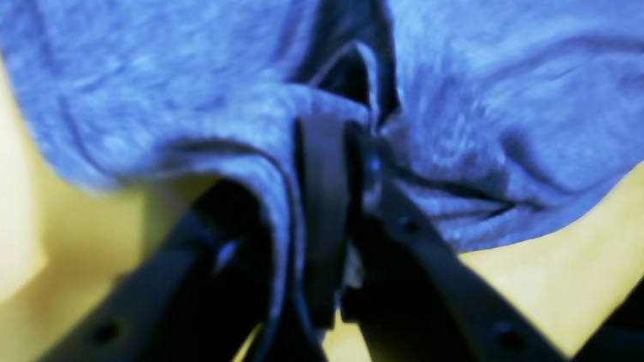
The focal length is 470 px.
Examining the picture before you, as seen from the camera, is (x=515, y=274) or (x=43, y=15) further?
(x=515, y=274)

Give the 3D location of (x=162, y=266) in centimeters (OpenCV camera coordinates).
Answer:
(-2.7, 1.4, 7.7)

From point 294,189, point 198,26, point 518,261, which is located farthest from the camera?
point 518,261

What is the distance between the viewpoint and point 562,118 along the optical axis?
0.233 metres

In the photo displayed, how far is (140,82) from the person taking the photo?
0.127m

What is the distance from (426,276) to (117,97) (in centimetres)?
9.4

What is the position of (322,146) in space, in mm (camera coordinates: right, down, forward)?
(0, -7, 100)

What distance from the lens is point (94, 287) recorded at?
0.436ft

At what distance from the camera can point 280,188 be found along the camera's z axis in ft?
0.322

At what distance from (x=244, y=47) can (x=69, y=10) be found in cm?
4.8

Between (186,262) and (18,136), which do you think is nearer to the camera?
(186,262)

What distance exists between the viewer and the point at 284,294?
0.324ft

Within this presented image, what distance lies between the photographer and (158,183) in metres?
0.132

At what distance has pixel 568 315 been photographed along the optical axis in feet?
0.978

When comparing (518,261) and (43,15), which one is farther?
(518,261)

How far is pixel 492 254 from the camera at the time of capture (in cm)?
22.5

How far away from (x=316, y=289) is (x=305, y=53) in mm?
86

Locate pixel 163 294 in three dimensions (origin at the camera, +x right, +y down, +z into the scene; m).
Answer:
(-0.024, 0.017, 0.071)

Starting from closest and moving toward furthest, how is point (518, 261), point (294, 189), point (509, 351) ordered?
1. point (509, 351)
2. point (294, 189)
3. point (518, 261)

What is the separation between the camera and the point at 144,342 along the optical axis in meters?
0.061

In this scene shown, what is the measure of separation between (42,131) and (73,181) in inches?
0.61

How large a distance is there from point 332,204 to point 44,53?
8.7 centimetres

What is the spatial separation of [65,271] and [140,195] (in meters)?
0.029
